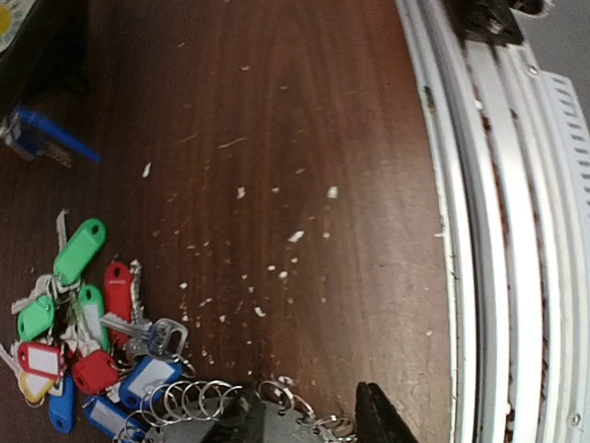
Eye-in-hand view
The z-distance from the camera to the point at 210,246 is 0.184 m.
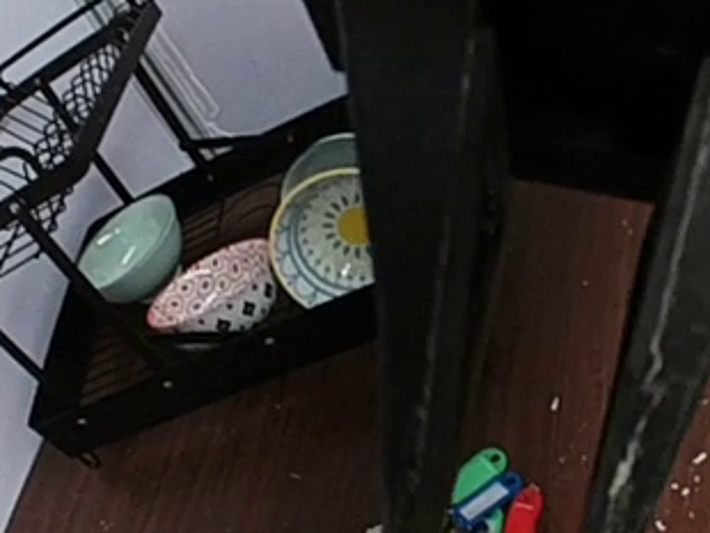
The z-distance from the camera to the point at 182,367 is 0.566 m.
